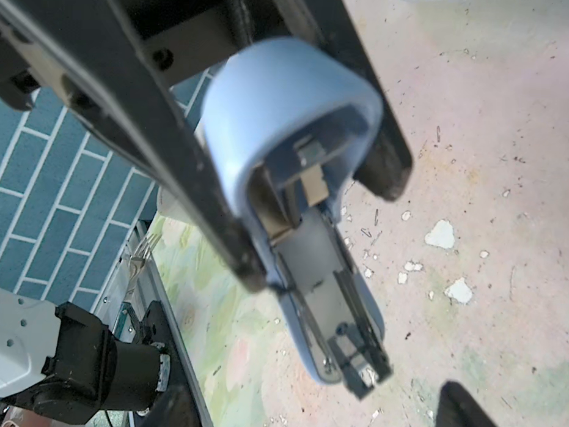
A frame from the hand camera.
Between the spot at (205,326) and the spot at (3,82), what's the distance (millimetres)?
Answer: Straight line: 391 millimetres.
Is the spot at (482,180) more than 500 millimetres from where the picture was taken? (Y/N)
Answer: N
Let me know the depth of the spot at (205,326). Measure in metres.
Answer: Maybe 0.464 metres.
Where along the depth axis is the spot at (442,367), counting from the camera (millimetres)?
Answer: About 243 millimetres.
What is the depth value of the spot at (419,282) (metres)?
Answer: About 0.268 metres.
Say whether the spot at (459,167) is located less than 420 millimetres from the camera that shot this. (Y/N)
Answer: Y
